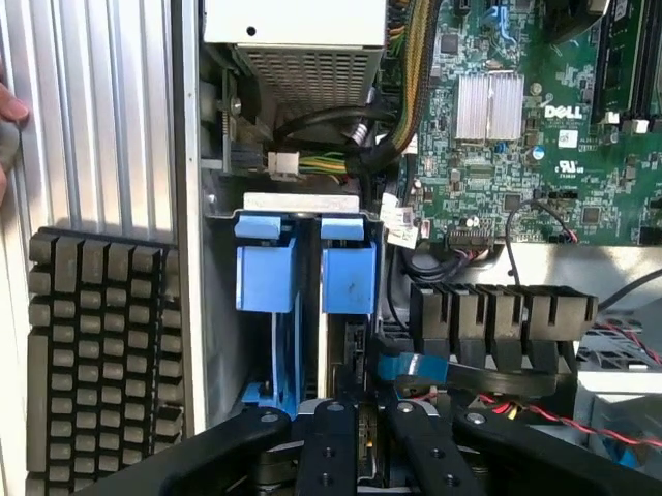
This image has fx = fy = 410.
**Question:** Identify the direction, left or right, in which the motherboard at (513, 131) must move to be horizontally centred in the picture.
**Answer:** left

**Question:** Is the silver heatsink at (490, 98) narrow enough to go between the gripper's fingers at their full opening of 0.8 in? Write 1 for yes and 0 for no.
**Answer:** 0

